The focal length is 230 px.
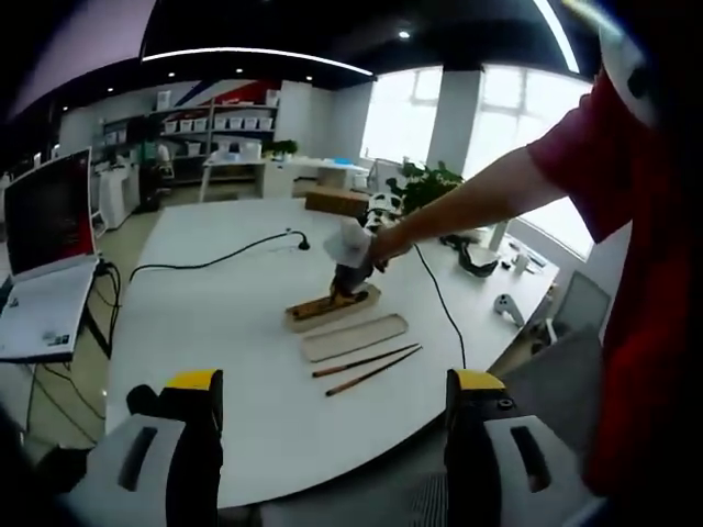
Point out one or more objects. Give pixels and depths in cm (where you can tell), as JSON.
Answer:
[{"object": "case", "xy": [316, 312], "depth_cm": 45.4}, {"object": "black cable", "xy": [203, 266]}, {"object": "white table", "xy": [197, 329], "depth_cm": 36.7}, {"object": "laptop", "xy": [45, 264]}, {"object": "lid", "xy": [354, 336], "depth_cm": 43.9}]

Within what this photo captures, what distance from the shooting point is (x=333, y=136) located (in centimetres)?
523.9

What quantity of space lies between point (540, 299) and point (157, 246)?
1.473 m

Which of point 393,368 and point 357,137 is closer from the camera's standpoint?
point 393,368

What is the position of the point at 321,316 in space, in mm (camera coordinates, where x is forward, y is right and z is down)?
(453, -46, 99)

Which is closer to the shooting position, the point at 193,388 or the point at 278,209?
the point at 193,388

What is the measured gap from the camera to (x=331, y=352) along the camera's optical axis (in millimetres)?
393

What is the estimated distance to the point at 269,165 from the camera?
2.724m

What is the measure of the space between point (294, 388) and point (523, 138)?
2.962m

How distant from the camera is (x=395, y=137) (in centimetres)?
356.5

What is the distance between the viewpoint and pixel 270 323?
42.9 cm

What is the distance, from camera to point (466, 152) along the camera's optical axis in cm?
235.4

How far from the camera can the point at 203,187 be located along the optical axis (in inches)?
107.79

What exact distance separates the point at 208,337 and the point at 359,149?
483.6 centimetres

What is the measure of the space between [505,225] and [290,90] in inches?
227.45

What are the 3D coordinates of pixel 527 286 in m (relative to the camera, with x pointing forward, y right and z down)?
(0.811, 0.833, 0.088)

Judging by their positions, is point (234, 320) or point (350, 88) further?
point (350, 88)

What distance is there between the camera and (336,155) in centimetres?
520.6
